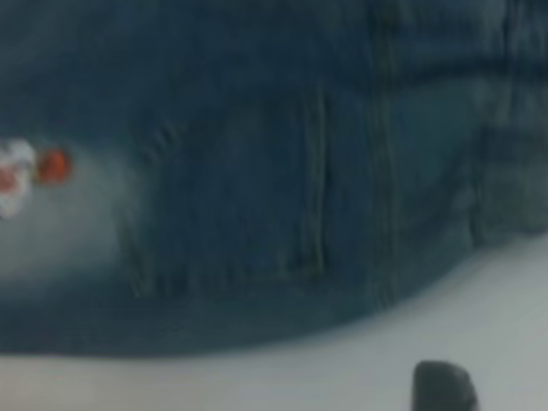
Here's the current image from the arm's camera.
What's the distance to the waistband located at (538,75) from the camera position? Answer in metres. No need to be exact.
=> Roughly 0.43 metres.
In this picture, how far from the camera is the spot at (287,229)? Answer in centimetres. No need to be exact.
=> Roughly 46 centimetres.
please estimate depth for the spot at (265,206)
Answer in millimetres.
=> Roughly 467 millimetres.
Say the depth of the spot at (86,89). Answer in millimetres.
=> Roughly 554 millimetres.
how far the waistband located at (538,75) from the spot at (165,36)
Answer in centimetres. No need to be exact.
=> Roughly 24 centimetres.
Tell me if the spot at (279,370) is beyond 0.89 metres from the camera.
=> No.
